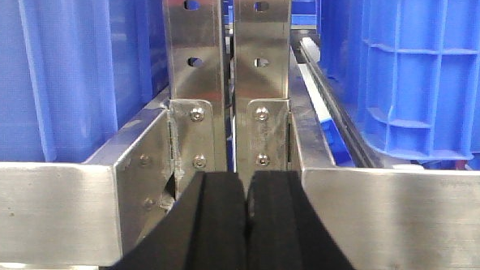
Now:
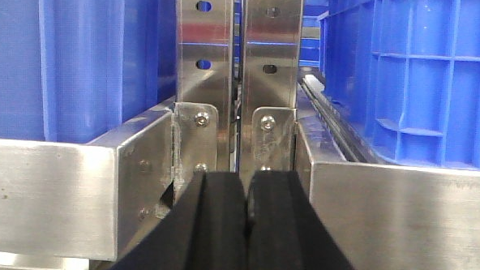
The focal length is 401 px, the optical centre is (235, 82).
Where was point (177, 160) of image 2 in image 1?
[176, 153]
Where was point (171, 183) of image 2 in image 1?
[172, 175]
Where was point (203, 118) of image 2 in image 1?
[198, 114]
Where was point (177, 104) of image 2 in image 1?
[171, 101]
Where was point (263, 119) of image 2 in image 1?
[257, 111]
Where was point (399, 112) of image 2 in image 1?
[388, 104]
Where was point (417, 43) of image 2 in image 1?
[406, 37]
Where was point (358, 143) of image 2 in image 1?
[352, 126]
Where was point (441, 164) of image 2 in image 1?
[429, 153]
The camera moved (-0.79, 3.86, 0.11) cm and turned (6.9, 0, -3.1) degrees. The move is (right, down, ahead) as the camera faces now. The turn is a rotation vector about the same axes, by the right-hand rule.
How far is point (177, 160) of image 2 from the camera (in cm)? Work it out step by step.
Match in image 1: (176, 153)
Lens distortion: small
Without the rotation = (176, 153) rotated by (-6.9, 0, 3.1) degrees = (169, 201)
Parallax in y = 201 − 160 = 41 px
Pixels from centre = 201 − 82 = 119 px
Depth = (focal length × move down − pixels from centre × move ahead) ÷ parallax = (401 × 3.86 − 119 × 0.11) ÷ 41 = (1547.86 − 13.09) ÷ 41 = 1534.77 ÷ 41 = 37.4 cm
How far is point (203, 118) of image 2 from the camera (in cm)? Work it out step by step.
Match in image 1: (198, 114)
Lens distortion: small
Without the rotation = (198, 114) rotated by (-6.9, 0, 3.1) degrees = (194, 161)
Parallax in y = 161 − 118 = 43 px
Pixels from centre = 161 − 82 = 79 px
Depth = (focal length × move down − pixels from centre × move ahead) ÷ parallax = (401 × 3.86 − 79 × 0.11) ÷ 43 = (1547.86 − 8.69) ÷ 43 = 1539.17 ÷ 43 = 35.8 cm
